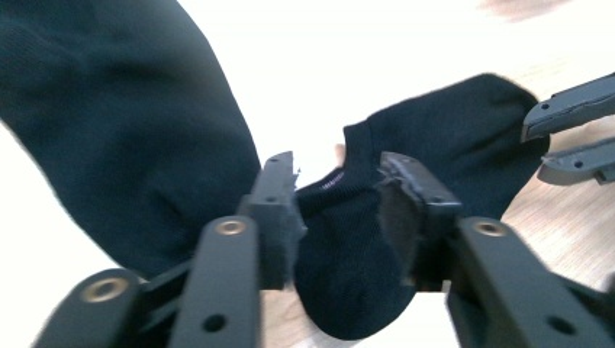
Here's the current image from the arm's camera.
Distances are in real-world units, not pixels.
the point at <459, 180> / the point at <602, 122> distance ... 14.6 centimeters
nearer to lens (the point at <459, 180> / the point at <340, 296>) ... the point at <340, 296>
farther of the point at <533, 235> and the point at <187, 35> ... the point at <533, 235>
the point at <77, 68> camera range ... 12.2 centimeters
